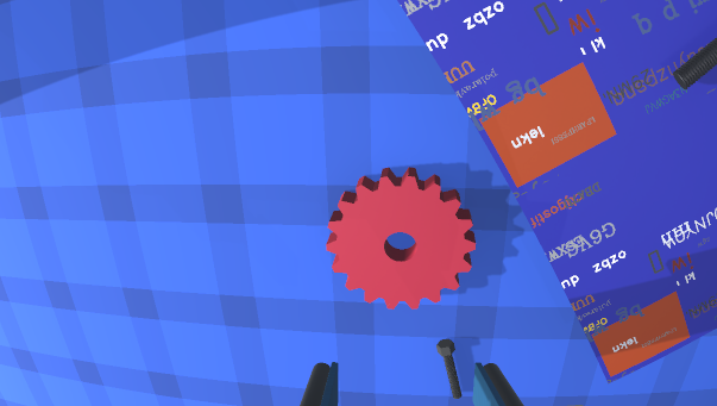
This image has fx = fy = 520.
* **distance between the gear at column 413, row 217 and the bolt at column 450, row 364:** 69 mm.
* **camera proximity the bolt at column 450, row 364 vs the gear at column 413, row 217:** The gear.
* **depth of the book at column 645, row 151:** 130 mm.
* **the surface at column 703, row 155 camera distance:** 127 mm.
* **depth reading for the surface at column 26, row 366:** 245 mm.
